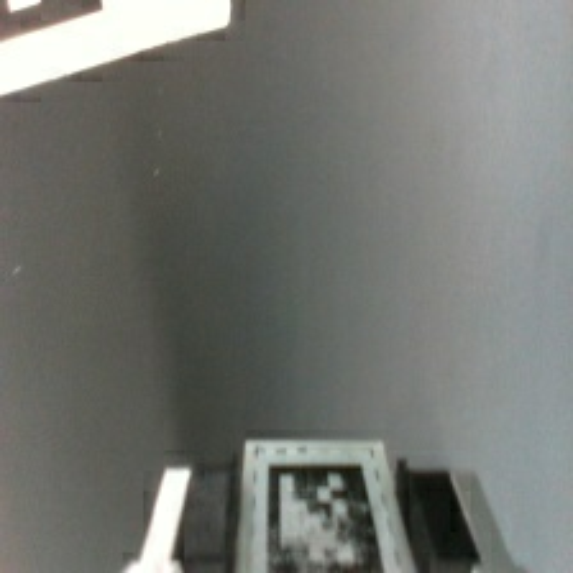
The image puts pixel x=62, y=331 at a depth of 18.4 cm.
The direct distance between pixel x=349, y=341 and pixel x=62, y=331 works out to 13.1 cm.
In this image, the depth of pixel x=295, y=177 is roughly 18.0 cm.
In camera coordinates, pixel x=257, y=175 has a depth of 17.9 cm.
